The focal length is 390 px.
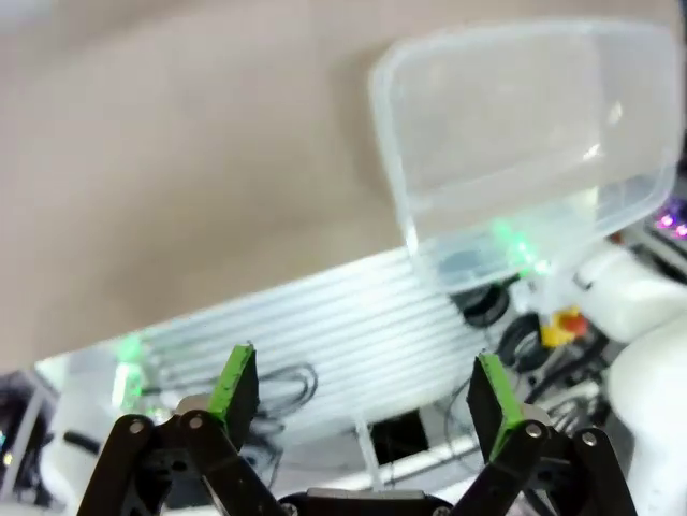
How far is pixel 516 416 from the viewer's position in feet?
0.324

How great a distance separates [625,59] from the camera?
345 millimetres

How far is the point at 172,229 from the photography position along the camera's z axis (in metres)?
0.345

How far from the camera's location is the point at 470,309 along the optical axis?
0.590 m

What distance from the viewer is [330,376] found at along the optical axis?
685 millimetres

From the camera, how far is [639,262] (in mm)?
430

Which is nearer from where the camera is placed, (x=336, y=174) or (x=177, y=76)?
(x=177, y=76)

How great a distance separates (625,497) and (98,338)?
0.479 metres

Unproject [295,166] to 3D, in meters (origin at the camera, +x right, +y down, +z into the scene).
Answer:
(-0.043, -0.088, 0.343)

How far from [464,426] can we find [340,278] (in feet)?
1.559

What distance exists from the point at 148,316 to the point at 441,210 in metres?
0.335

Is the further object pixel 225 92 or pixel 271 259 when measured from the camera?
pixel 271 259

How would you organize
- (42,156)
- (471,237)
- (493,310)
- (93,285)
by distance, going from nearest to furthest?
(42,156)
(93,285)
(471,237)
(493,310)

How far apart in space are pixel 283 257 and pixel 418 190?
0.491ft

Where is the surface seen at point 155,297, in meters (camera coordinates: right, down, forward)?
(-0.198, 0.035, 0.376)

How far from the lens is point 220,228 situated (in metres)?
0.356

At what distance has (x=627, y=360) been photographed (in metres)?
0.354

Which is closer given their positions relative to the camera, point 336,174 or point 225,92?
point 225,92

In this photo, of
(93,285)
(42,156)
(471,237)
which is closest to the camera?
(42,156)

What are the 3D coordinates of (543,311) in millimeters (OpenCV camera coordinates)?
(351, 83, 619)

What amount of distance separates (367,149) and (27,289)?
0.401 metres

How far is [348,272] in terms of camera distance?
1.927 ft

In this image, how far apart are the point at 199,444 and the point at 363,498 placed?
4.4 centimetres
